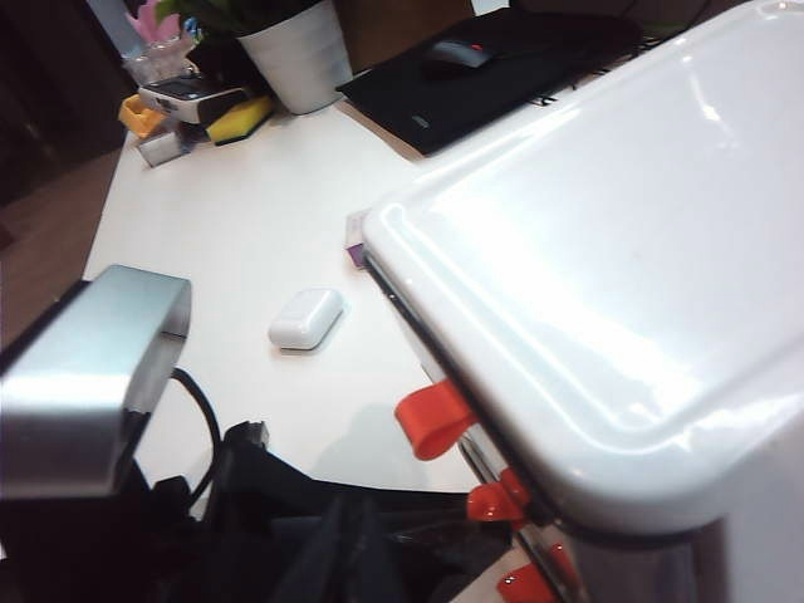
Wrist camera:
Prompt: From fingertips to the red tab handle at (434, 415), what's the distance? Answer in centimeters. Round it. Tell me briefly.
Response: Right now, the red tab handle at (434, 415) is 5 centimeters from the gripper tips.

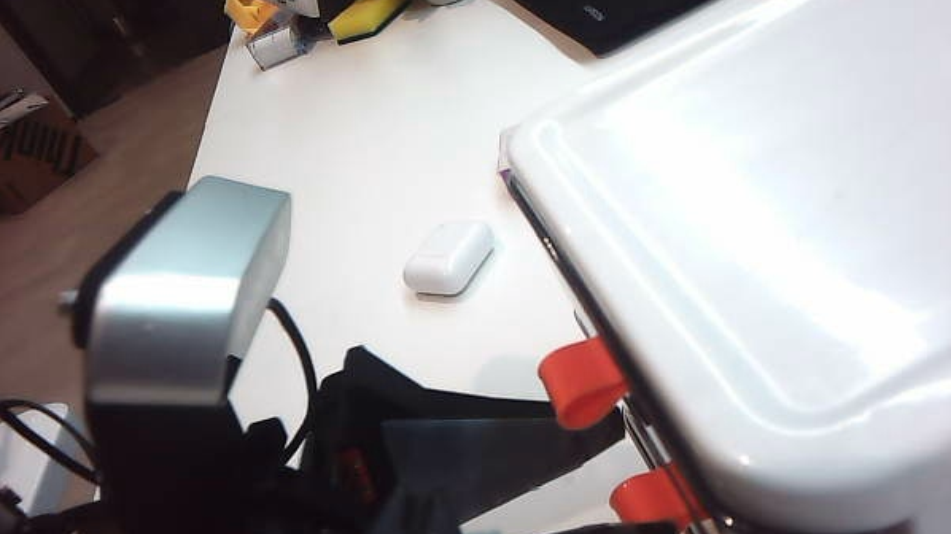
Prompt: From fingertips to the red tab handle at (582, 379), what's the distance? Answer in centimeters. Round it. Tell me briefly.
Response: Right now, the red tab handle at (582, 379) is 6 centimeters from the gripper tips.

